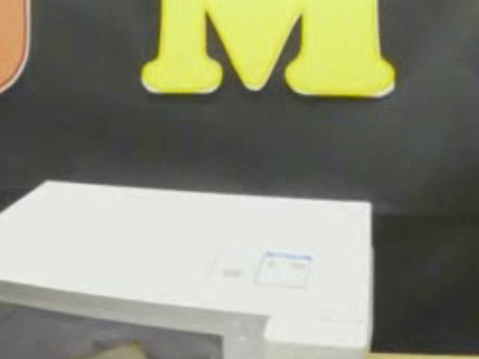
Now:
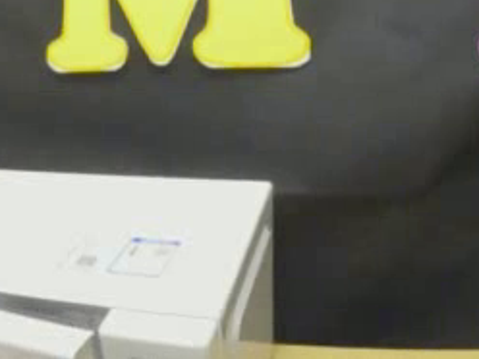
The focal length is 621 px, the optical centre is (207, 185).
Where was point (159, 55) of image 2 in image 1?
[253, 80]
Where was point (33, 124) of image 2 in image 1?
[118, 140]
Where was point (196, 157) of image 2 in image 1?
[283, 176]
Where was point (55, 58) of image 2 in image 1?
[149, 79]
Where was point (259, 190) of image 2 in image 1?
[363, 210]
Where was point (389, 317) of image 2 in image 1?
[451, 327]
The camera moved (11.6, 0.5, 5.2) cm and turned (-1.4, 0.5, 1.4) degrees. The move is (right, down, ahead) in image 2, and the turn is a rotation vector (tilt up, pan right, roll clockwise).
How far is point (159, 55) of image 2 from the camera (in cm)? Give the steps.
Same point in image 1: (253, 80)
Lens distortion: too large to triangulate
Depth ≈ 80.5 cm
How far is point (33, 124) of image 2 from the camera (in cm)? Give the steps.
Same point in image 1: (118, 140)
Lens distortion: too large to triangulate
Depth ≈ 87.5 cm
